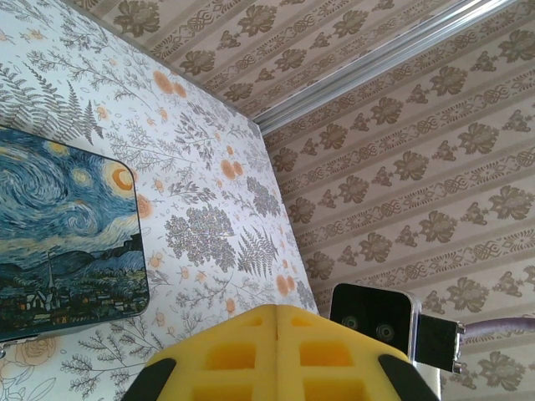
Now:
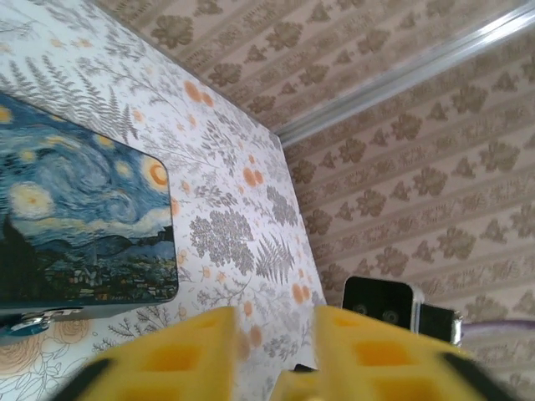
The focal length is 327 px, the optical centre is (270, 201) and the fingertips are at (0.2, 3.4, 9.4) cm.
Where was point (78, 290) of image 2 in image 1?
[31, 317]
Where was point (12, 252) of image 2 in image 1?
out of view
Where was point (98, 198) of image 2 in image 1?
[52, 212]
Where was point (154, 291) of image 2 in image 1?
[121, 307]
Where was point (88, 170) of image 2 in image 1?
[38, 182]
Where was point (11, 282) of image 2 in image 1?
out of view
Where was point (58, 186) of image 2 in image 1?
[2, 204]
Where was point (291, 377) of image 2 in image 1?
out of view
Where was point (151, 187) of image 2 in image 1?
[115, 194]
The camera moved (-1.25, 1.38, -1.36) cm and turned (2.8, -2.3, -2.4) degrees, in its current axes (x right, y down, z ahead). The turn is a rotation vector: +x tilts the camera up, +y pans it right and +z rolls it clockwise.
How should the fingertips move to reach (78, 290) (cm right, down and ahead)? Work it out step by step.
Match in image 1: (31, 317)
Lens distortion: small
With the camera's turn undone = (31, 317) rotated by (-2.8, 2.3, 2.4) degrees = (42, 322)
Parallax in x = 42 - 78 = -36 px
Pixels from centre = 42 - 270 = -228 px
Depth = (focal length × move right - pixels from centre × move ahead) / parallax = (327 × (-1.25) - (-228) × (-1.36)) / (-36) = (-408.75 - 310.08) / (-36) = -718.83 / (-36) = 20.0 cm
Right of the camera ≈ -11.9 cm
Down from the camera ≈ 5.6 cm
Offset = (right, down, depth) - fingertips = (-11.9, 5.6, 20.0) - (0.2, 3.4, 9.4) = (-12.1, 2.2, 10.6) cm
Would the fingertips close on that exact spot? no
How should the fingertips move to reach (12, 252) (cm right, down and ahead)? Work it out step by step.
Match in image 1: out of view, so can't triangulate
Depth by eye ≈ 17.1 cm
Right of the camera ≈ -13.7 cm
Down from the camera ≈ 2.7 cm
Offset = (right, down, depth) - fingertips = (-13.7, 2.7, 17.1) - (0.2, 3.4, 9.4) = (-13.9, -0.7, 7.7) cm
Would the fingertips close on that exact spot? no
